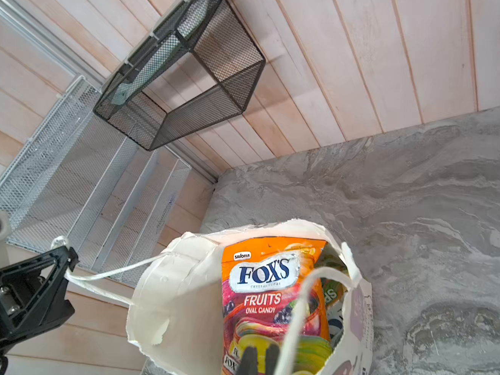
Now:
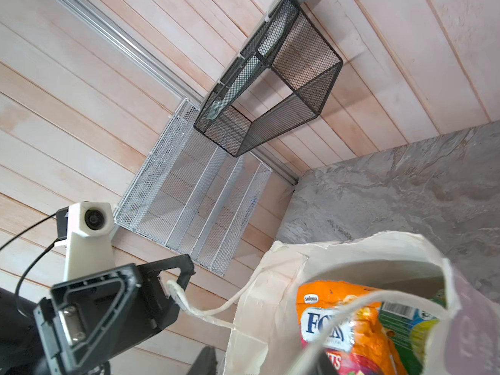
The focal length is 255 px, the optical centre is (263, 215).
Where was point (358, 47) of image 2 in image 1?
[278, 49]
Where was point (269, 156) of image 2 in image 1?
[187, 152]
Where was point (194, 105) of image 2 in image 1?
[93, 85]
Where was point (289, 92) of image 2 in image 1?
[210, 84]
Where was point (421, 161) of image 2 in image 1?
[332, 164]
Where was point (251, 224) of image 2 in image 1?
[168, 226]
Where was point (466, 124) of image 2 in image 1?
[366, 133]
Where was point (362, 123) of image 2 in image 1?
[281, 124]
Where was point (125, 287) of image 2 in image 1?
moved
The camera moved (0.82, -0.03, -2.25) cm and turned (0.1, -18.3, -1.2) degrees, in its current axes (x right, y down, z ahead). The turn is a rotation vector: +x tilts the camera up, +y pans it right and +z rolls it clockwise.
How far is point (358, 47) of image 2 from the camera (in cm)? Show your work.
In image 1: (278, 49)
Lens distortion: small, but non-square pixels can throw off triangulation
Depth ≈ 46.0 cm
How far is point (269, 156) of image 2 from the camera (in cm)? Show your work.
In image 1: (187, 152)
Lens distortion: small
Corrected for the turn = (187, 152) rotated by (-0.1, 18.3, 1.2) degrees = (272, 154)
Shift in x = 272 - 269 = 3 px, too small to triangulate
Depth ≈ 85.9 cm
